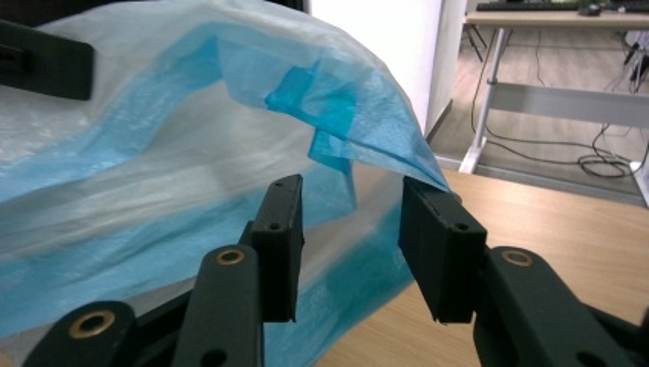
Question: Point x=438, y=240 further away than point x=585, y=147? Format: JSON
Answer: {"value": false}

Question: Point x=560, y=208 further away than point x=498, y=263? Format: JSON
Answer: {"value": true}

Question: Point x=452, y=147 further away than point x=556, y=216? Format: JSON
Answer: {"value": true}

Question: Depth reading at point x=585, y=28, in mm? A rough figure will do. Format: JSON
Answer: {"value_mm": 1137}

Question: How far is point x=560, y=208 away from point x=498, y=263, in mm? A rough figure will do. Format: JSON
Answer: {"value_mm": 453}

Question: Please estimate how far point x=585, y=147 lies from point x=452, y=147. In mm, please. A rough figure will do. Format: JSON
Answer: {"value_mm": 729}

